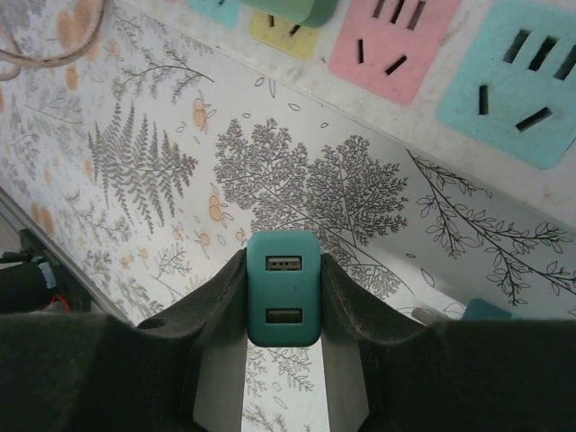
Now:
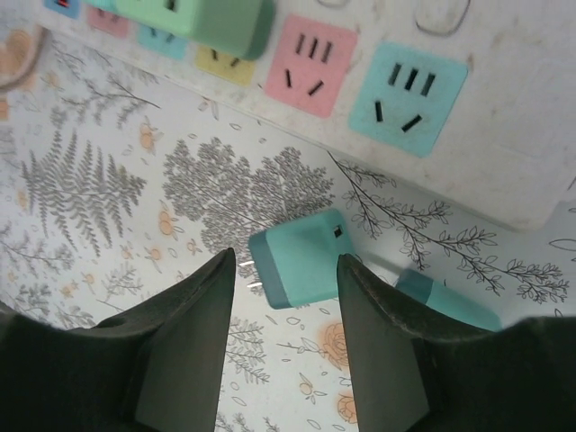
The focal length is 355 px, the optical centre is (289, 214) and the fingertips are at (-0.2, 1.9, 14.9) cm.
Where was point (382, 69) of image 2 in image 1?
[497, 39]
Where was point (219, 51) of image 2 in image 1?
[277, 16]
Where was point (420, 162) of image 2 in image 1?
[539, 175]
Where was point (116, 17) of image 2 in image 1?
out of view
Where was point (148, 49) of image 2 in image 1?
[198, 13]
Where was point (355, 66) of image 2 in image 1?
[456, 33]
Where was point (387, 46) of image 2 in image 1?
[508, 3]
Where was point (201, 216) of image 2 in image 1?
[251, 205]
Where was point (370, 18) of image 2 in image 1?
out of view
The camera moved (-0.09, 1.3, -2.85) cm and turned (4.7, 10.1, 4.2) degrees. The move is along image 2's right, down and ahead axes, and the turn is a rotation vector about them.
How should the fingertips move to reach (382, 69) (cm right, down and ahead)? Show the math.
Match in image 1: (497, 39)
Lens distortion: small
Corrected for the turn = (497, 39) rotated by (-4.7, -10.1, -4.2) degrees = (404, 75)
Parallax in x = 404 - 382 = 22 px
Pixels from centre = 404 - 289 = 115 px
Depth = (focal length * move right - pixels from centre * move ahead) / parallax = (355 * (-0.09) - 115 * (-2.85)) / 22 = (-31.95 - (-327.75)) / 22 = 295.8 / 22 = 13.4 cm
Right of the camera = (x - centre x) * depth / focal length = (382 - 289) * 13.4 / 355 = 3.5 cm
Down from the camera = (y - centre y) * depth / focal length = (69 - 214) * 13.4 / 355 = -5.5 cm
From the fingertips = (right, down, depth) - fingertips = (3.5, -5.5, 13.4) - (-0.2, 1.9, 14.9) = (3.7, -7.4, -1.5) cm
Would closing now pinch that exact spot? no
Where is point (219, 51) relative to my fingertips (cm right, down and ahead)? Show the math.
Match in image 1: (277, 16)
Lens distortion: small
Corrected for the turn = (277, 16) rotated by (-4.7, -10.1, -4.2) degrees = (202, 52)
Parallax in x = 202 - 219 = -17 px
Pixels from centre = 202 - 289 = -87 px
Depth = (focal length * move right - pixels from centre * move ahead) / parallax = (355 * (-0.09) - (-87) * (-2.85)) / (-17) = (-31.95 - 247.95) / (-17) = -279.9 / (-17) = 16.5 cm
Right of the camera = (x - centre x) * depth / focal length = (219 - 289) * 16.5 / 355 = -3.3 cm
Down from the camera = (y - centre y) * depth / focal length = (51 - 214) * 16.5 / 355 = -7.6 cm
From the fingertips = (right, down, depth) - fingertips = (-3.3, -7.6, 16.5) - (-0.2, 1.9, 14.9) = (-3.1, -9.5, 1.6) cm
Would closing now pinch that exact spot? no
